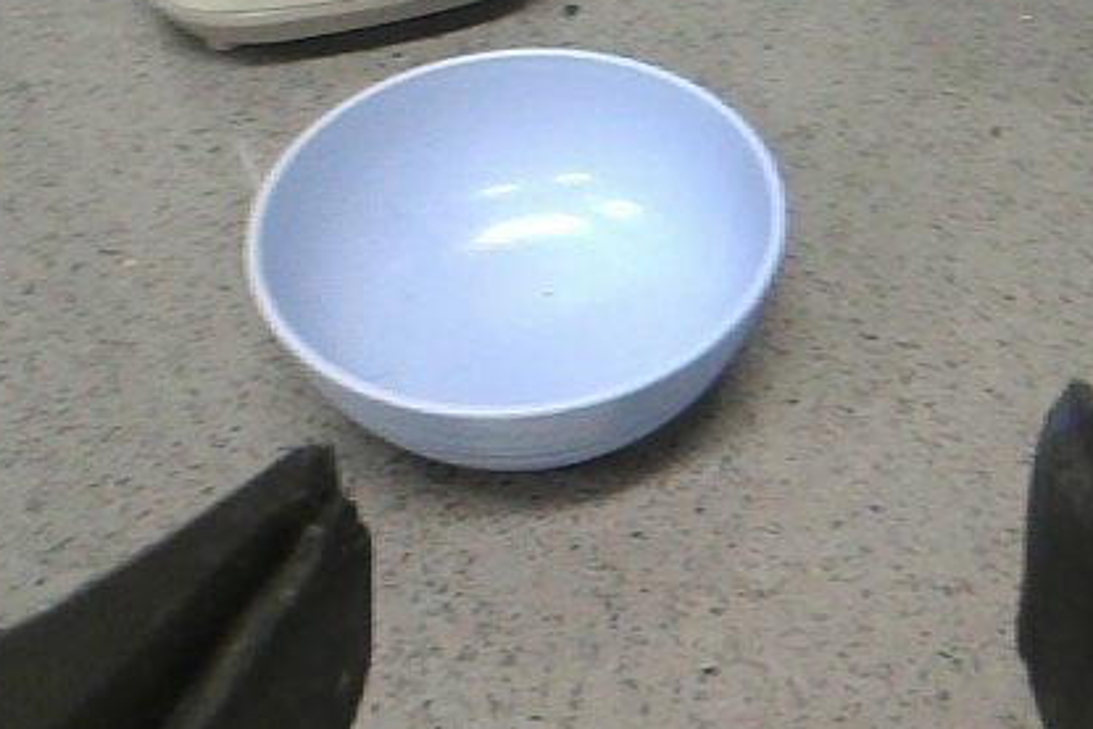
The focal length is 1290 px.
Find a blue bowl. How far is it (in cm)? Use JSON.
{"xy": [514, 253], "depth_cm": 38.0}
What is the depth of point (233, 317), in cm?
37.5
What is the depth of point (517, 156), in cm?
38.3
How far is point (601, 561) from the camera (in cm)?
32.0
